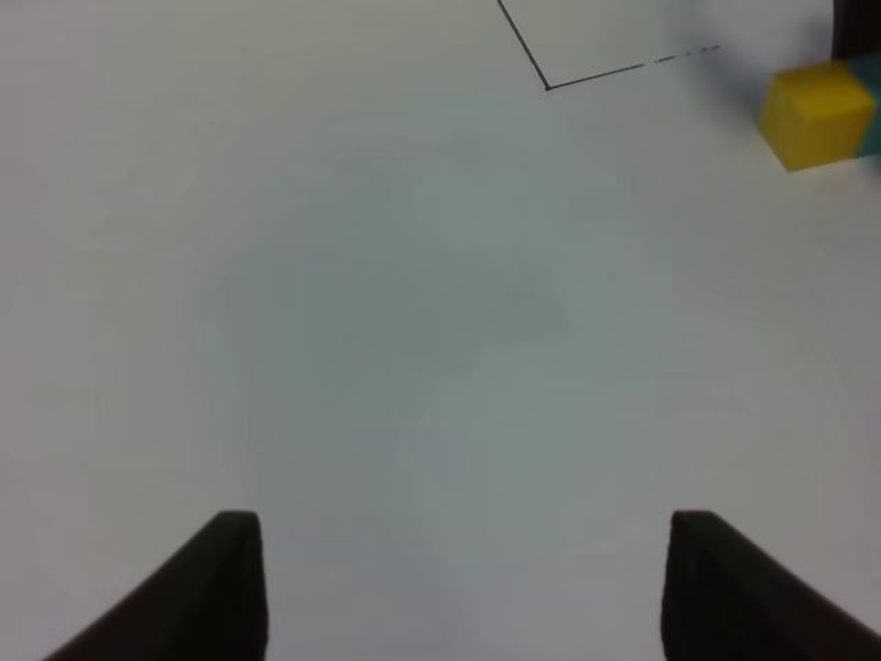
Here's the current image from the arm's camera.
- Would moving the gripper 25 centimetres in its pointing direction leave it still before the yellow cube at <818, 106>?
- yes
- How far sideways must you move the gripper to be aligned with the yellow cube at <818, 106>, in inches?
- right 7.9 inches
